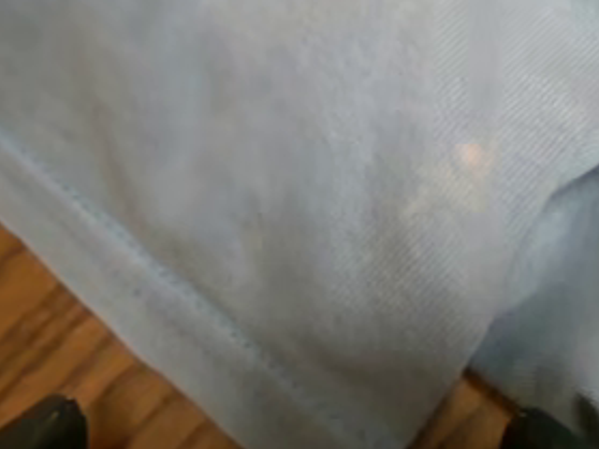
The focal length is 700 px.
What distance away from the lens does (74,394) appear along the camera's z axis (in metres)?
0.12

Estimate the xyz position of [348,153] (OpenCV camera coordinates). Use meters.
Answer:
(0.007, -0.010, 0.099)

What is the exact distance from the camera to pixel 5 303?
0.413 ft

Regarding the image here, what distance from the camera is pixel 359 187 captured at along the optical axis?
98 millimetres

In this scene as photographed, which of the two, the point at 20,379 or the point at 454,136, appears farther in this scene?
the point at 20,379

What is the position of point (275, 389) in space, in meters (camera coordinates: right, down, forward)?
(-0.004, 0.026, 0.110)

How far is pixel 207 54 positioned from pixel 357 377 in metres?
0.05

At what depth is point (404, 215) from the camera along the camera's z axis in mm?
96

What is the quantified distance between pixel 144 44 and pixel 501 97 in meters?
0.06

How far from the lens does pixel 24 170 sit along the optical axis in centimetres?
12.3

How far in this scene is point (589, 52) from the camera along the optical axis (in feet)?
0.35

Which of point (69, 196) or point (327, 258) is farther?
point (69, 196)

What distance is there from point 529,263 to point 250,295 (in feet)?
0.14

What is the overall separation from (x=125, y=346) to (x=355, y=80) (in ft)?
0.20

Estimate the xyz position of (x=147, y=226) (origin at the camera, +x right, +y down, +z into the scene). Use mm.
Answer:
(-25, 0, 113)

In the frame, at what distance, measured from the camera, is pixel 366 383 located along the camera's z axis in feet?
0.33

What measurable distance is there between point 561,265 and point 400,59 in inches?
1.58

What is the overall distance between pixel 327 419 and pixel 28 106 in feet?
0.24

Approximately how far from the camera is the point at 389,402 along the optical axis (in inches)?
3.99

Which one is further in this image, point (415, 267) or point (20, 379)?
point (20, 379)

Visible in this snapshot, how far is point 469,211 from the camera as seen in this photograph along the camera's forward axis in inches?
3.74
